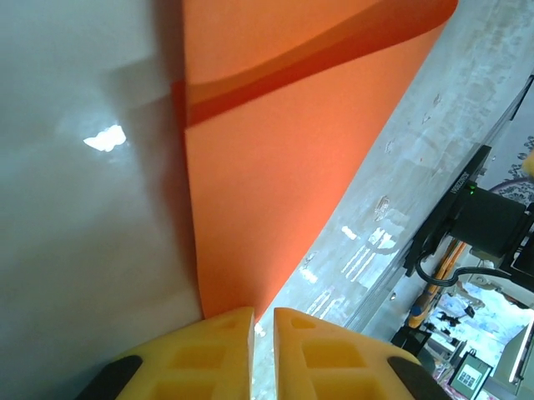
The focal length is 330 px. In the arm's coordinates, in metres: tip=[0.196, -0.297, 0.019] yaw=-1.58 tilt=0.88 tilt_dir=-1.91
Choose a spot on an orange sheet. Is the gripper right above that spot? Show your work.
Orange sheet: at (295, 83)
Spot straight below the gripper: (249, 310)
Error right in the image ≈ 0.015 m
Error up in the image ≈ 0.062 m
Image right, in the arm's axes = (cos(yaw), sin(yaw)) = (cos(-1.58), sin(-1.58)) = (-0.009, -1.000)
Image up, in the arm's axes = (-sin(yaw), cos(yaw)) = (1.000, -0.009)
Move = error right × image right + error up × image up = 0.015 × (-0.009, -1.000) + 0.062 × (1.000, -0.009) = (0.062, -0.016) m
Target = tip + move = (0.196, -0.297) + (0.062, -0.016) = (0.258, -0.313) m
Length of the move = √(0.062² + (-0.016)²) = 0.064 m
Lined up (within 0.02 m)? 0.064 ≥ 0.02, so no
